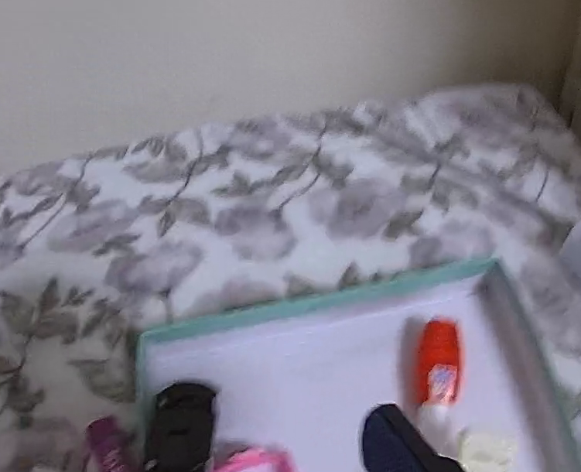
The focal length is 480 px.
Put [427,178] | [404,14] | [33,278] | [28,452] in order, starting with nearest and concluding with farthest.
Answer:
[28,452] → [33,278] → [427,178] → [404,14]

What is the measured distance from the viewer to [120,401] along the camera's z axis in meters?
0.27

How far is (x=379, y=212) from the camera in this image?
0.35 metres

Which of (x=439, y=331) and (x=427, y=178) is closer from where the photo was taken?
(x=439, y=331)

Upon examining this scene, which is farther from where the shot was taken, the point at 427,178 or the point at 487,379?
the point at 427,178

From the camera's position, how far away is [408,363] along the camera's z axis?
27.2cm

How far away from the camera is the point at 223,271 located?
1.058ft

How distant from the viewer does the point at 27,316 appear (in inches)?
11.86

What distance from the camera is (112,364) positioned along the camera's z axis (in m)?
0.28

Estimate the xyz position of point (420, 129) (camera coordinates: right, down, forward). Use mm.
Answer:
(120, -94, 412)

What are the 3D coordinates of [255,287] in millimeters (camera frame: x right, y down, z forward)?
(-23, 34, 313)

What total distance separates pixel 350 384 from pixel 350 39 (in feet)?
1.01

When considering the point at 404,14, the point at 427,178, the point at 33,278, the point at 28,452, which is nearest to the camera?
the point at 28,452

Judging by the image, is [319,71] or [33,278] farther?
[319,71]

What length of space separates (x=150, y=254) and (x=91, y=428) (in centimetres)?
13.5

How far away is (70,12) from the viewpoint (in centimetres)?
33.7

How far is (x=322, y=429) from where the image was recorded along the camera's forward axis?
0.25 meters

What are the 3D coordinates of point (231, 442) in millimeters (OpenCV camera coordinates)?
(-29, 113, 245)

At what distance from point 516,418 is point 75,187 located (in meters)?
0.39

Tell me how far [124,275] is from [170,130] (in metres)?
0.17

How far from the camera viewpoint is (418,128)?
413 millimetres

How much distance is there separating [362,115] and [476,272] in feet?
0.64

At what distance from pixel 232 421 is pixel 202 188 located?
0.19 m
